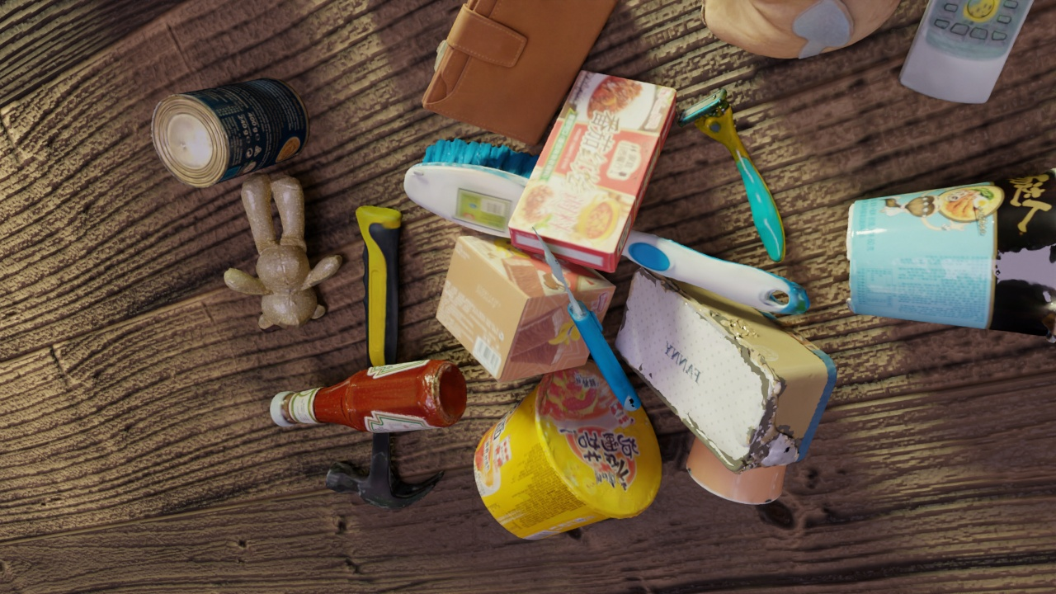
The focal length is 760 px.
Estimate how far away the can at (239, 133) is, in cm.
63.8
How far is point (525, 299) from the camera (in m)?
0.559
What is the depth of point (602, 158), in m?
0.521
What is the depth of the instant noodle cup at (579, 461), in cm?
64.7
